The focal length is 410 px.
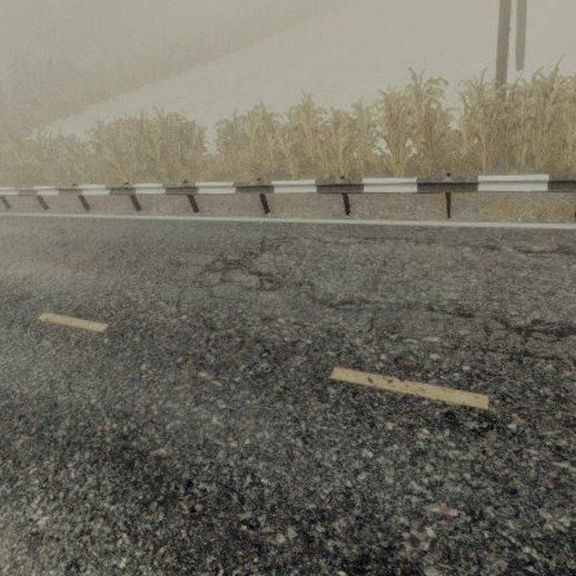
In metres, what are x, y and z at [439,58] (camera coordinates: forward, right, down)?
(18.29, 7.06, -10.70)

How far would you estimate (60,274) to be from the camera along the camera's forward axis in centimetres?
895

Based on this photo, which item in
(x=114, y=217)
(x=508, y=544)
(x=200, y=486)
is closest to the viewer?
(x=508, y=544)

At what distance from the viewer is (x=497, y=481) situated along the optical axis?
13.4 ft

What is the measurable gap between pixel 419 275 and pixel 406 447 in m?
2.78

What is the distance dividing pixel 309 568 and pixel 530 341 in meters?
3.47

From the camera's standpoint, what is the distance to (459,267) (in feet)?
20.9

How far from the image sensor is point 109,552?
447cm

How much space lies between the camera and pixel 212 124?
18.9 meters

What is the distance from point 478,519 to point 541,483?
681mm

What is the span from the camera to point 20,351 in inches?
283

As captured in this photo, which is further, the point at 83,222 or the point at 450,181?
the point at 83,222

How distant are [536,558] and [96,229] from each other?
10457 millimetres

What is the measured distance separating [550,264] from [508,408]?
263cm

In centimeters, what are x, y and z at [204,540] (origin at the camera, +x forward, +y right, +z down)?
(432, -82, 244)

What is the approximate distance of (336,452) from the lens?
463cm

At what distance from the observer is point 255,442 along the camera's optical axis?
16.2ft

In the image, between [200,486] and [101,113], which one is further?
[101,113]

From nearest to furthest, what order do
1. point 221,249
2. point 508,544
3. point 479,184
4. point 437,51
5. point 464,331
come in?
point 508,544, point 464,331, point 479,184, point 221,249, point 437,51

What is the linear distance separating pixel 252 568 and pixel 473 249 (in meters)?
5.24

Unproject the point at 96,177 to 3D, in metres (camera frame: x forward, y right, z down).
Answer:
(13.95, -6.68, -3.89)

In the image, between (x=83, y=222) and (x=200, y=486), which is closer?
(x=200, y=486)

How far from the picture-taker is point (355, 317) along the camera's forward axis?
19.8 ft
